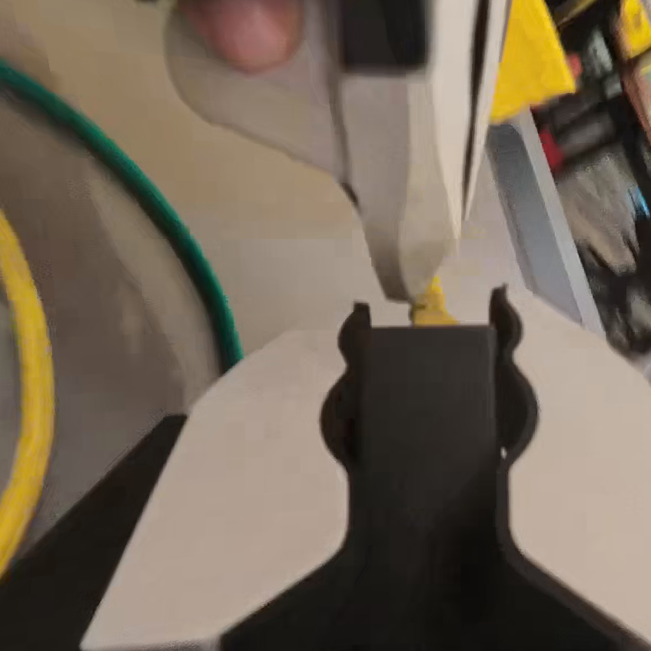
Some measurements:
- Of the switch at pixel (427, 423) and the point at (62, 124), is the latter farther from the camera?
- Yes.
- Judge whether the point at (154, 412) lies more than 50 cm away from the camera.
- No.
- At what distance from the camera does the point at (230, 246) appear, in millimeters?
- 242 mm.
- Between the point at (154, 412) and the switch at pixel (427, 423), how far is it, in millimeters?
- 107 mm.
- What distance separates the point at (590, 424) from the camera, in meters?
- 0.085 m.
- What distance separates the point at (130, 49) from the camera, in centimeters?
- 24.8 cm.
